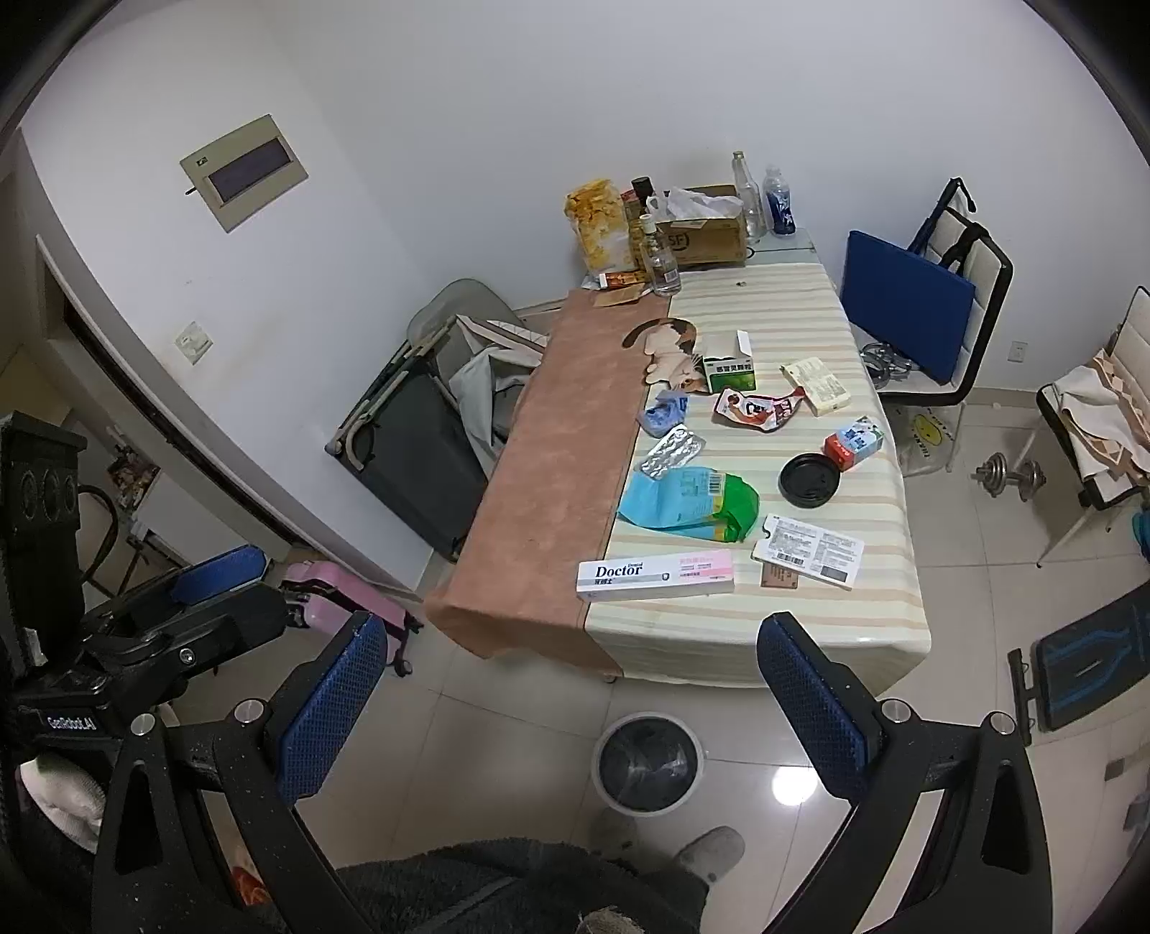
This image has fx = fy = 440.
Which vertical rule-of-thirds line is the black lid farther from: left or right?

Left

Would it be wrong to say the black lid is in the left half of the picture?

Yes

